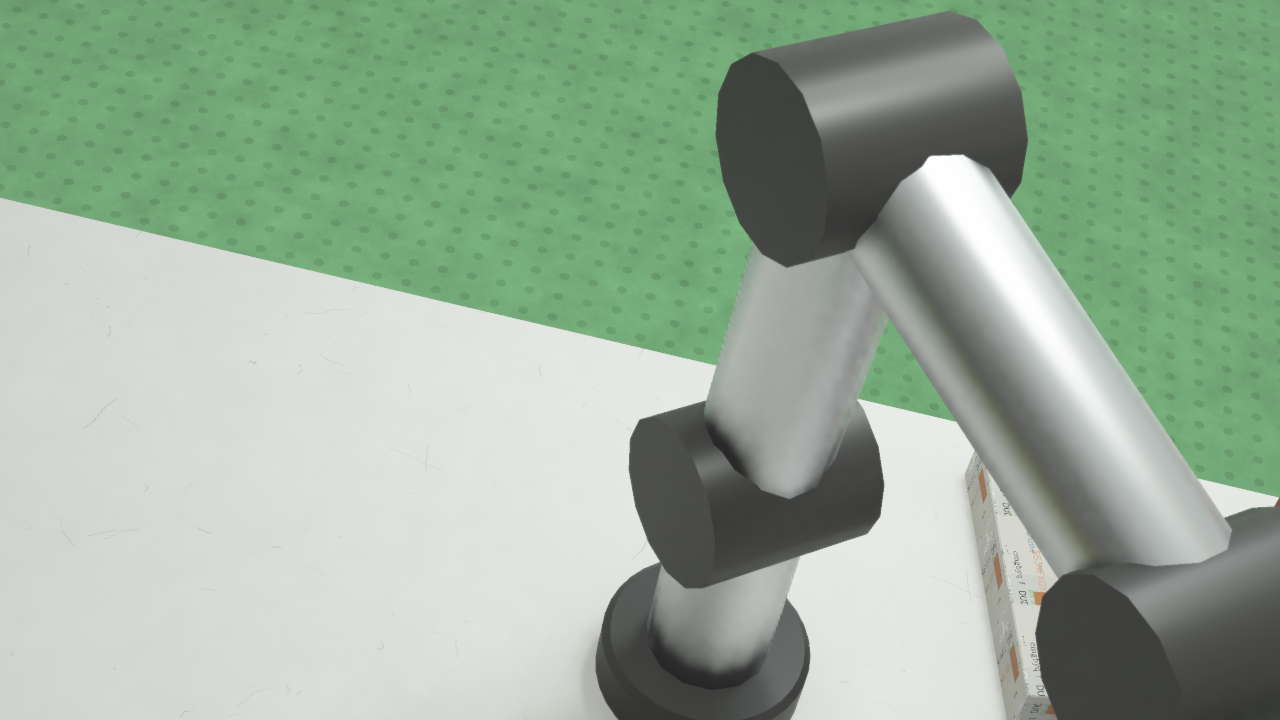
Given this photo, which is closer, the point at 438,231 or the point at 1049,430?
the point at 1049,430

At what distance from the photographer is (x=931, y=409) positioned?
7.879 feet

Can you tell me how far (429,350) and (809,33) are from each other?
168.9cm

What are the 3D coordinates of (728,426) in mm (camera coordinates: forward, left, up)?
(948, -41, -31)

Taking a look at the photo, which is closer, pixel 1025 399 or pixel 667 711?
pixel 1025 399

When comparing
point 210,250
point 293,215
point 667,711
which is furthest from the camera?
point 293,215

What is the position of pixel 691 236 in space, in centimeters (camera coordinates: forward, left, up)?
(254.2, -6.3, 15.2)

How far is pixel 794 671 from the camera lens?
1.10 meters

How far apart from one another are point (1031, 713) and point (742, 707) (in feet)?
0.54

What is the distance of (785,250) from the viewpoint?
2.714 ft

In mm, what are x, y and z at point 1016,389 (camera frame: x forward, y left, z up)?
(785, -143, -11)

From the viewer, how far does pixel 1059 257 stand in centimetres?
261.5

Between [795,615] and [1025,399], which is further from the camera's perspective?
[795,615]

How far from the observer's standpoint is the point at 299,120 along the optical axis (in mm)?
2583

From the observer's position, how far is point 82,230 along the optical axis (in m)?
1.29

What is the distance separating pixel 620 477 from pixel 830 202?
459 mm

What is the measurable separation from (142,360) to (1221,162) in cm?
192.2

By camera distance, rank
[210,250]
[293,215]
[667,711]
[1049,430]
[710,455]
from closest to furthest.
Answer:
[1049,430], [710,455], [667,711], [210,250], [293,215]

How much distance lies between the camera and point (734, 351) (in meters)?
0.92

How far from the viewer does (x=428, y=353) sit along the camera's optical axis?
1.27m

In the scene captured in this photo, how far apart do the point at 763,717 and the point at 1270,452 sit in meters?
1.52

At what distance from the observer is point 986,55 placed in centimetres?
81.9

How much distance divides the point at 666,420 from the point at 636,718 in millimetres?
195
